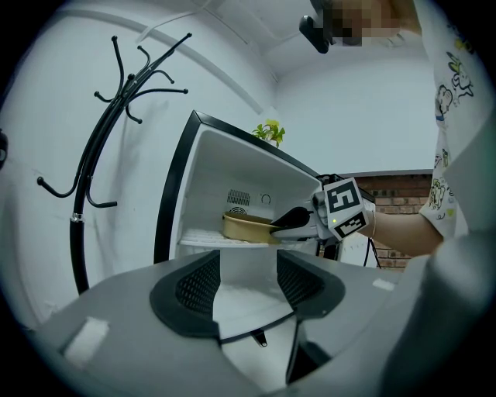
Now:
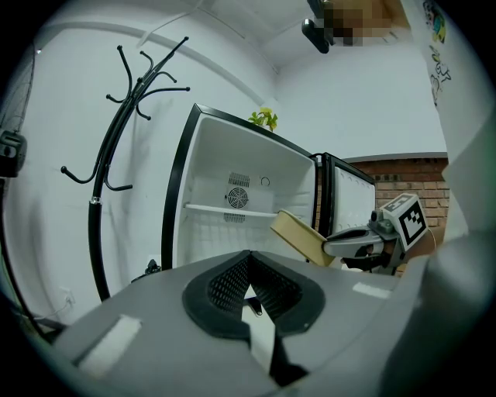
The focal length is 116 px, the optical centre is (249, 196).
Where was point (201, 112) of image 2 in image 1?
[201, 123]
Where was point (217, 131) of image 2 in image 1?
[219, 147]
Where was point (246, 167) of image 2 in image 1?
[247, 184]
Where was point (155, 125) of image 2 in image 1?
[147, 129]
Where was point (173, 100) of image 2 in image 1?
[168, 102]
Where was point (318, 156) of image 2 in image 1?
[326, 177]
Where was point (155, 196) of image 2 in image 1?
[144, 209]
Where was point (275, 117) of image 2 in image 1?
[282, 131]
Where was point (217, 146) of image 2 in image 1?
[217, 163]
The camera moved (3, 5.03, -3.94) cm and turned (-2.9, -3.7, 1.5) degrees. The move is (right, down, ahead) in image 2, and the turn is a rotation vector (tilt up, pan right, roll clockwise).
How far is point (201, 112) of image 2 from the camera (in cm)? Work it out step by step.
Same point in image 1: (201, 123)
Lens distortion: too large to triangulate
Estimated depth ≈ 21.2 cm
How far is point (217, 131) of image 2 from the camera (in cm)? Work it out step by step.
Same point in image 1: (219, 147)
Lens distortion: too large to triangulate
Estimated depth ≈ 26.1 cm
